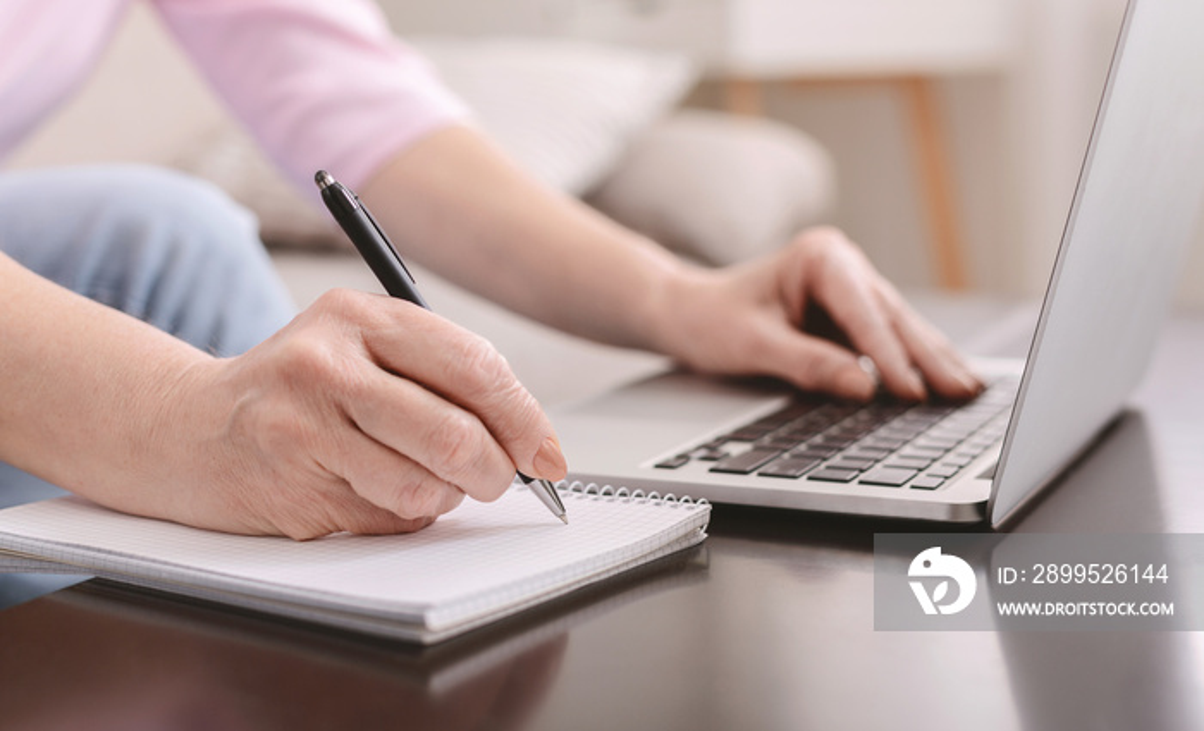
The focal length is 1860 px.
(1) length the pen seen at (x=396, y=281) please
[millimeters] Answer in a sentence.
Solution: That's around 131mm.
(2) Please tell me the depth of the pen seen at (x=396, y=281) as seen from the camera. [millimeters] Tell me briefly.
Solution: 570mm or so.
(3) What distance is the laptop keyboard from the camera at? [millimeters] Answer in a sentence.
Solution: The laptop keyboard sits about 671mm away.
